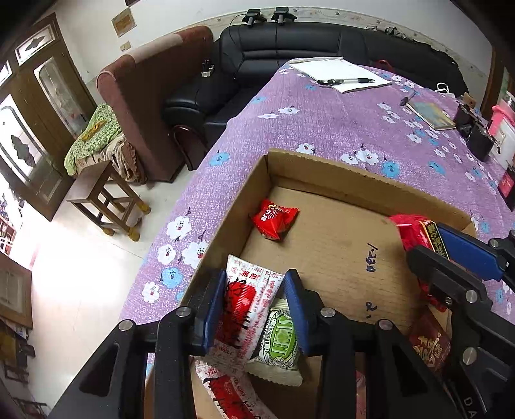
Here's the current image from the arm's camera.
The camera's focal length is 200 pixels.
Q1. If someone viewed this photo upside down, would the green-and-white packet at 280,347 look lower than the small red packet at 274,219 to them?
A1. no

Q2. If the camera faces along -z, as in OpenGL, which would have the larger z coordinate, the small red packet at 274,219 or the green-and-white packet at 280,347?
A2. the green-and-white packet

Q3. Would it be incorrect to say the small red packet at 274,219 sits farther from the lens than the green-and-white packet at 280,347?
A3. no

